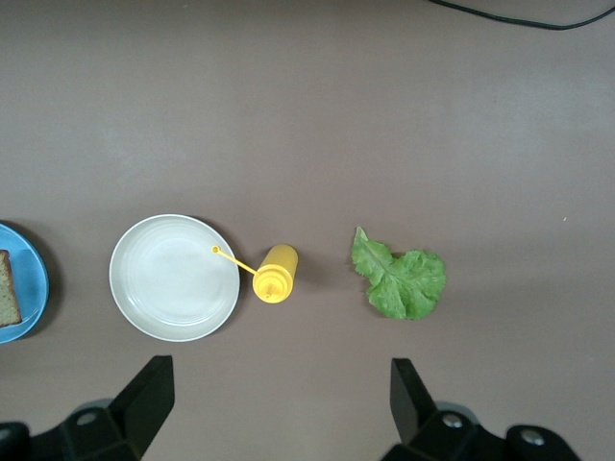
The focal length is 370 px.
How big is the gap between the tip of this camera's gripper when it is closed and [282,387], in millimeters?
484

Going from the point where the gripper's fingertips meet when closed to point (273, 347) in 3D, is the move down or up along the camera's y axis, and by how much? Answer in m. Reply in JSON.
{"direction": "down", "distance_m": 0.125}

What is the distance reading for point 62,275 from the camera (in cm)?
58.6

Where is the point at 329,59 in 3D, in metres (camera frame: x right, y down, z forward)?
(0.027, -0.249, 0.532)

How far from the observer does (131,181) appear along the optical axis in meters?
0.563

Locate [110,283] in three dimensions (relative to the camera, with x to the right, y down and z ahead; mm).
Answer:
(-319, 82, 588)

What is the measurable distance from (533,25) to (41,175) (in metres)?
0.757

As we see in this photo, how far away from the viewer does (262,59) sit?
21.02 inches

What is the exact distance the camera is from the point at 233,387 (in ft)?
1.993

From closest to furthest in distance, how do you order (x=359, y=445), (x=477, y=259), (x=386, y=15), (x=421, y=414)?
(x=421, y=414)
(x=386, y=15)
(x=477, y=259)
(x=359, y=445)

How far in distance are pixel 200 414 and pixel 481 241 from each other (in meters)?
0.534

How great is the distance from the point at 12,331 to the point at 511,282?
2.580 feet

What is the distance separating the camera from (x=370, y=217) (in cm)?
56.5

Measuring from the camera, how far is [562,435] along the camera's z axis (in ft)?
2.000

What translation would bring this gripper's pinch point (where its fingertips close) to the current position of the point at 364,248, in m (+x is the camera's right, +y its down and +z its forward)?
(0.093, -0.035, 0.400)

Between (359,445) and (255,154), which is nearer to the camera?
(255,154)

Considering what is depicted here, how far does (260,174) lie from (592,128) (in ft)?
1.616

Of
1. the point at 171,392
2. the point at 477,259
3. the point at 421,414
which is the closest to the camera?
the point at 421,414

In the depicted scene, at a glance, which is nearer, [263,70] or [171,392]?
[171,392]

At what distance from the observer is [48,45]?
21.08 inches

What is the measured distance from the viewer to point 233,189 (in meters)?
0.562

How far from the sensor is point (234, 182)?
1.838 ft

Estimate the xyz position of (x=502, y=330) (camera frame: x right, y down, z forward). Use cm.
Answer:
(30.5, 15.7, 58.7)

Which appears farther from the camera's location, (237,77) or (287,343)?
(287,343)

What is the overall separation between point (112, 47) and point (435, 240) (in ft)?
1.824

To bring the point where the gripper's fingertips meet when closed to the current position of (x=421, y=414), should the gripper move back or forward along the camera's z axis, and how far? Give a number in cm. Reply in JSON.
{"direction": "back", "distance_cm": 5.1}

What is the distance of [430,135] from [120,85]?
462mm
